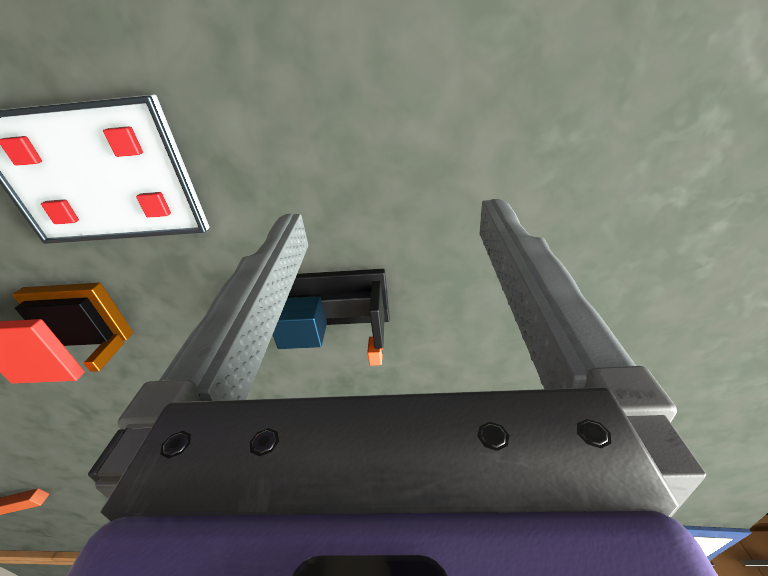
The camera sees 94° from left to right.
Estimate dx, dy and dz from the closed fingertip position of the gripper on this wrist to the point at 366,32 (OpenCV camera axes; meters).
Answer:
(-0.018, -0.191, 0.143)

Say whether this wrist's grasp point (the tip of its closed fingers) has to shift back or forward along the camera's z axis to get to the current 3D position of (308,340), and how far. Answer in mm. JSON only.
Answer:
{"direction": "forward", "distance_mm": 258}

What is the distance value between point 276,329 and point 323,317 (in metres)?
0.06

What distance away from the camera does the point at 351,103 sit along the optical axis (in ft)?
1.12

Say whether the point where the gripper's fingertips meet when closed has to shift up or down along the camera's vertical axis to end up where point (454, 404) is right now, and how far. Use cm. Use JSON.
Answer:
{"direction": "down", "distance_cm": 5.0}

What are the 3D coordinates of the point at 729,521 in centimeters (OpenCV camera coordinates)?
(79.9, 54.0, 82.7)

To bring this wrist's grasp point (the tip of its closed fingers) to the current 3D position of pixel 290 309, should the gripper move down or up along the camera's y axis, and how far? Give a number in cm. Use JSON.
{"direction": "down", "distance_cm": 5.5}

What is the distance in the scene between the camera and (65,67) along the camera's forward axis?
0.33 metres

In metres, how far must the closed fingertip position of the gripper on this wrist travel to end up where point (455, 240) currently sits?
0.27

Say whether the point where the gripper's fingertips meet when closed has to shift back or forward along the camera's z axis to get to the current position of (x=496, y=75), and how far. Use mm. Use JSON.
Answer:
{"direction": "forward", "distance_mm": 159}

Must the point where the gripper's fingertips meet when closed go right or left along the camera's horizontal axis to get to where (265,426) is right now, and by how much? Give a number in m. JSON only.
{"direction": "left", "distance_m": 0.024}

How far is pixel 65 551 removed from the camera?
1.03 m

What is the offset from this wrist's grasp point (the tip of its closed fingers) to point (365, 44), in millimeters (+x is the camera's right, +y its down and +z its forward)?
(-20, -184, 148)

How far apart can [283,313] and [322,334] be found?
0.05 meters

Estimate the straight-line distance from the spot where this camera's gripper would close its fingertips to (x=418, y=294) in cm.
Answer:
30.9

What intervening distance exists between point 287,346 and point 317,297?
0.225 feet

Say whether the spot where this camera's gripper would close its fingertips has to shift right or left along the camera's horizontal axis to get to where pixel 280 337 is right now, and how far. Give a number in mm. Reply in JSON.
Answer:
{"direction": "left", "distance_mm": 126}

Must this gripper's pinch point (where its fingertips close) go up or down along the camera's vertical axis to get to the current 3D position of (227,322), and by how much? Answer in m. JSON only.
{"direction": "down", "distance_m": 0.040}

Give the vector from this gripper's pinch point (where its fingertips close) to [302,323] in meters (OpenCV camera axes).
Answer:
(-0.096, 0.070, 0.243)

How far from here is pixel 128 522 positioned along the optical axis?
0.05m
